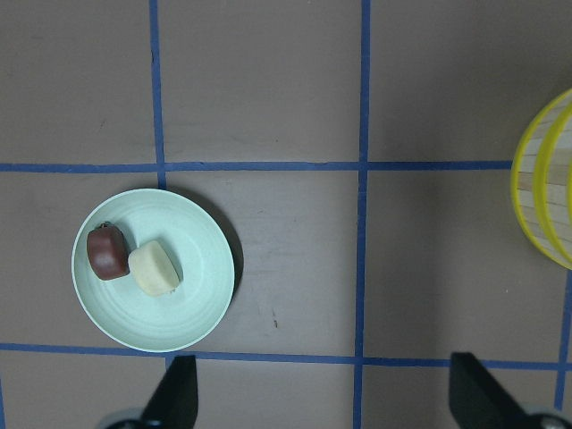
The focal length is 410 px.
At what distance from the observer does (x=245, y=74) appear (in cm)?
47.6

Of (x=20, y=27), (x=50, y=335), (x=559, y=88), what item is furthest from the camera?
(x=50, y=335)

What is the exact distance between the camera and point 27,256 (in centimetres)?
52.9

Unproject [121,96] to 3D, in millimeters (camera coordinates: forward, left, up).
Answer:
(492, 200, 139)

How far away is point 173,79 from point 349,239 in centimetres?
28.1

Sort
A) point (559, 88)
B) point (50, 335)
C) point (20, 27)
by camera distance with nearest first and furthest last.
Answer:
point (559, 88), point (20, 27), point (50, 335)

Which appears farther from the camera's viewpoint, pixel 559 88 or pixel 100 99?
pixel 100 99

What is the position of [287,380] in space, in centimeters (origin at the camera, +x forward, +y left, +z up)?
(52.1, 0.3, -21.0)

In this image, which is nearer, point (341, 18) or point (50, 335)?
point (341, 18)

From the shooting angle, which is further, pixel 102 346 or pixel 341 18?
pixel 102 346

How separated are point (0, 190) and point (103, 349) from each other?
0.24m

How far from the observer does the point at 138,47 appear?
19.01 inches

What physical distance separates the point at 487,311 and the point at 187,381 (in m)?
0.45

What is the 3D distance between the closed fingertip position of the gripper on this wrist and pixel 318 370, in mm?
382

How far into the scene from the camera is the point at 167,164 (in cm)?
49.9

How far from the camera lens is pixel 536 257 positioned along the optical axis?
47.5 cm

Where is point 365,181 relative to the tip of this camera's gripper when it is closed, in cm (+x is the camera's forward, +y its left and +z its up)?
(32.0, -7.7, 9.6)

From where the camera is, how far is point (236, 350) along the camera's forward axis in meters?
0.52

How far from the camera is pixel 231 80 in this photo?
479mm

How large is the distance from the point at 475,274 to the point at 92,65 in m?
0.52

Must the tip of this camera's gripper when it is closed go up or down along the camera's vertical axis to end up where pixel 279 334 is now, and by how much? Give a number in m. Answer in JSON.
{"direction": "down", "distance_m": 0.092}

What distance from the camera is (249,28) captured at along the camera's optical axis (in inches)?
18.47

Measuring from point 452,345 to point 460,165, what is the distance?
0.705 feet

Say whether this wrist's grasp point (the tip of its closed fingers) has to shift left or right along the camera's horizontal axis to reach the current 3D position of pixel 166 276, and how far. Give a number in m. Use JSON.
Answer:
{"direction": "left", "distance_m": 0.155}

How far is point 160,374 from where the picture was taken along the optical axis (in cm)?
53.5

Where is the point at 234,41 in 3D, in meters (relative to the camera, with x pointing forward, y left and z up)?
(0.473, 0.063, 0.197)

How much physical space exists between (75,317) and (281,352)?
27.1cm
